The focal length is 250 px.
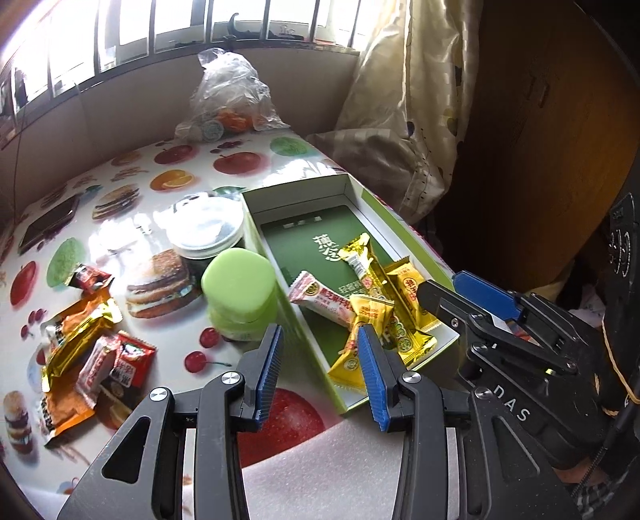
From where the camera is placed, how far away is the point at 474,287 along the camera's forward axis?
0.153 m

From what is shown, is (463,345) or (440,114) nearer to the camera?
(463,345)

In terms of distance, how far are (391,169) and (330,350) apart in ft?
1.794

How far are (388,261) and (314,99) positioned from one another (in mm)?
588

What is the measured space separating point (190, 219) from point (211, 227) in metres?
0.025

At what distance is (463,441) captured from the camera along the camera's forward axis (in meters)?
0.057

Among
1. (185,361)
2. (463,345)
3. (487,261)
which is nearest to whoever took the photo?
(463,345)

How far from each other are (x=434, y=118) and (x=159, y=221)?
644 millimetres

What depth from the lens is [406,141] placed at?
1.870 ft

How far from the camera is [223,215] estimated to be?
20.0 cm

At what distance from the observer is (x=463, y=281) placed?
0.532ft

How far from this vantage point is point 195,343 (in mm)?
184

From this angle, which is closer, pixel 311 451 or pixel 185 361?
pixel 311 451

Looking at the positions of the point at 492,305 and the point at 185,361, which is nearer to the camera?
the point at 492,305

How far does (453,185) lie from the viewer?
677 millimetres

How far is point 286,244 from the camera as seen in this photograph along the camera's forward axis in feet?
0.865

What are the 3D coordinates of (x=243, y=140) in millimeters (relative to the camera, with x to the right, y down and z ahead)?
(-151, -259, 432)

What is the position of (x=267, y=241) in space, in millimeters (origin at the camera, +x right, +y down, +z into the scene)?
(-55, -30, 263)

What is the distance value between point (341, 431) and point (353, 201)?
0.885 feet

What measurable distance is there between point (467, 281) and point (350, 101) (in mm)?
663

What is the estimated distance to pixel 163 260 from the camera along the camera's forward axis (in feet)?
0.759

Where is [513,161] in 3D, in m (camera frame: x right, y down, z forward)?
(0.625, -0.346, 0.547)

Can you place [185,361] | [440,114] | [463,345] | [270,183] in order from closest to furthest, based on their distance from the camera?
[463,345] → [185,361] → [270,183] → [440,114]
